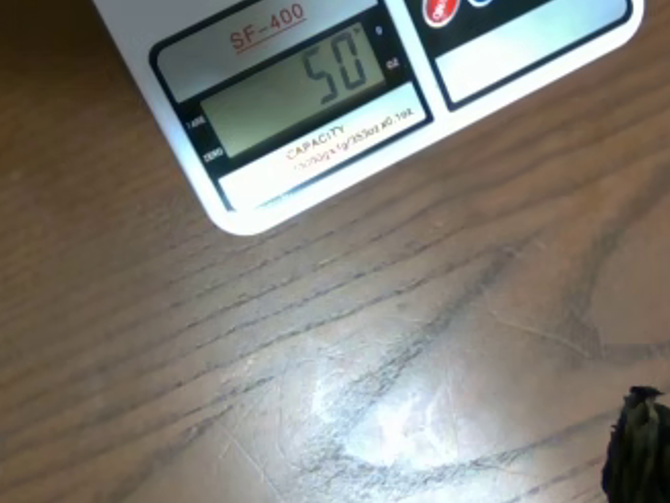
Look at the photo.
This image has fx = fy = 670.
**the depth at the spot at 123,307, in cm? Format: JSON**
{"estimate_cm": 21}

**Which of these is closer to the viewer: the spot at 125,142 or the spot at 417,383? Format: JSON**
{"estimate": "spot at 125,142"}

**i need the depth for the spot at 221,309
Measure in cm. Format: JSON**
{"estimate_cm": 21}

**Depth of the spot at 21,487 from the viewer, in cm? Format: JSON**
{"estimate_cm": 21}

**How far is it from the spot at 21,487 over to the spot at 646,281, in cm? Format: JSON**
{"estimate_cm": 22}

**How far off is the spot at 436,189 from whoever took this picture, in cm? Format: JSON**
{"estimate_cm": 22}

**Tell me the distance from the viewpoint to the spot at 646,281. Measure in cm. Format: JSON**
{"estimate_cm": 24}

